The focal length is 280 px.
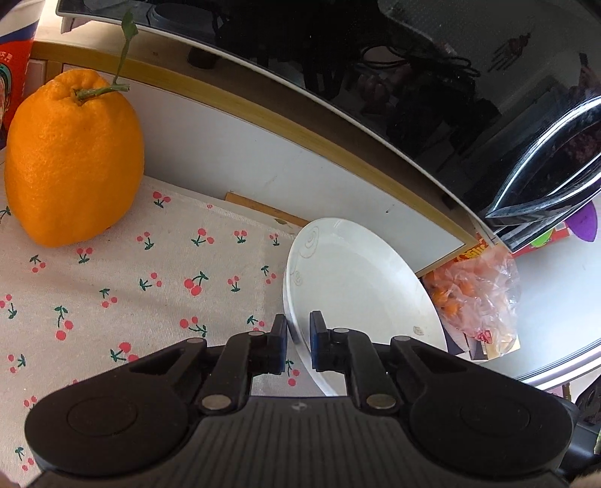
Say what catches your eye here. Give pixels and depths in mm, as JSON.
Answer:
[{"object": "large orange", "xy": [75, 158], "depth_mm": 90}, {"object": "cherry-print cloth", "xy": [150, 285], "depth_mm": 158}, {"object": "white panel", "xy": [262, 158], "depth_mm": 213}, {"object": "black appliance", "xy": [413, 75], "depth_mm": 117}, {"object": "white plate", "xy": [357, 285], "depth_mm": 220}]

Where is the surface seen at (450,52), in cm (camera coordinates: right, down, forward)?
(8.1, -10.7, 10.1)

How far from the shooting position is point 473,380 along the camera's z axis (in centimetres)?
6.1

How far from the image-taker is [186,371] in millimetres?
72

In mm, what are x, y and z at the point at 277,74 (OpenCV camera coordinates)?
(-10, -89, 116)

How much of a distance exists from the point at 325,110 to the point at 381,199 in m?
0.10

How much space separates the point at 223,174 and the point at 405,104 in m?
0.15

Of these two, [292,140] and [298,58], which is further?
[292,140]

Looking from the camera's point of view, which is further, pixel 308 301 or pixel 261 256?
pixel 261 256

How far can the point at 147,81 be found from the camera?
0.14 meters

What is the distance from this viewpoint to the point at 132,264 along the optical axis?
6.14 inches

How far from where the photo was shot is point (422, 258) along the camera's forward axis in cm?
35.8

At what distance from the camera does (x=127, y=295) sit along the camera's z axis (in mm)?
147

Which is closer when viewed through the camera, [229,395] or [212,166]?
[229,395]

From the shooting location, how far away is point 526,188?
0.18m

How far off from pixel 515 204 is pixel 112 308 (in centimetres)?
31.5

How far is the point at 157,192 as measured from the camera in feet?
0.62

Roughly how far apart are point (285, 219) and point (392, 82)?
0.17 meters
